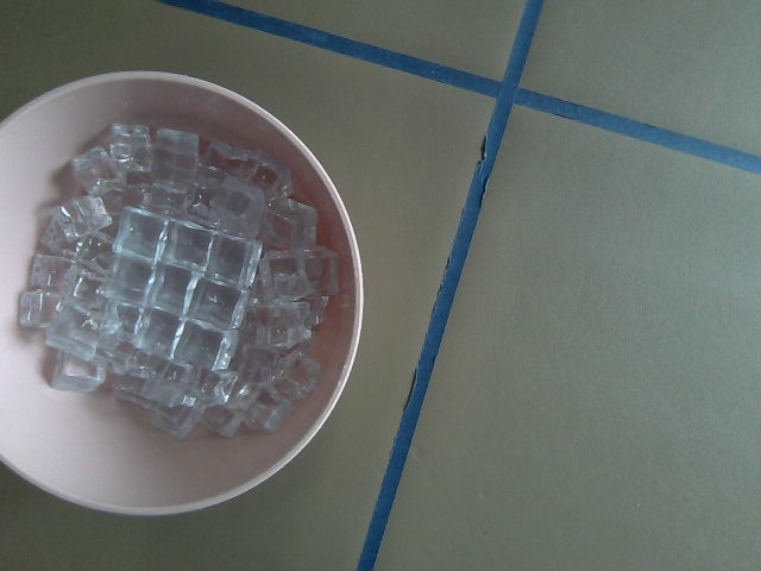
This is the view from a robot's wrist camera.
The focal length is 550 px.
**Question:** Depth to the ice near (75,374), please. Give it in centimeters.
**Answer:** 29.9 cm

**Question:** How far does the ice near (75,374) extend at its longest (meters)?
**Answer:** 0.026 m

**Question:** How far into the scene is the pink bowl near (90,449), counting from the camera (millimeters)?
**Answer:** 287 mm

